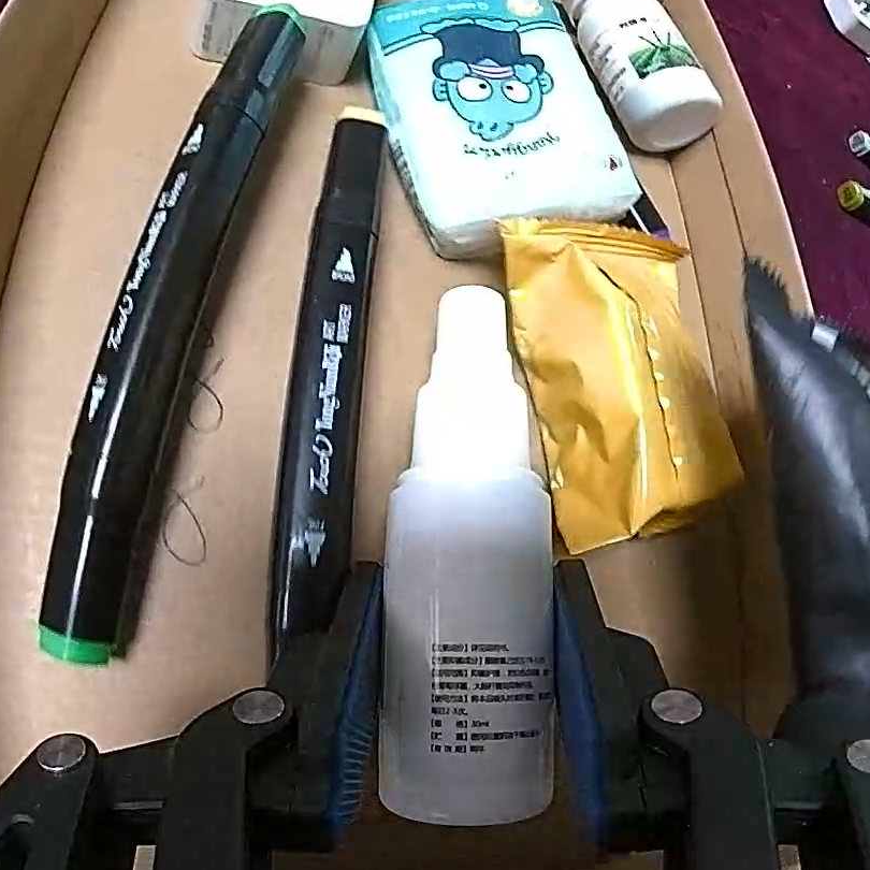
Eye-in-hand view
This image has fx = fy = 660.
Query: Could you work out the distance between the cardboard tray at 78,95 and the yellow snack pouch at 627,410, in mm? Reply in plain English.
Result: Around 151 mm.
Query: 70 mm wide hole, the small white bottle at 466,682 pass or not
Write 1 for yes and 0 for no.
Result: 1
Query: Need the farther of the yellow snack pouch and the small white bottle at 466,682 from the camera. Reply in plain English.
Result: That would be the yellow snack pouch.
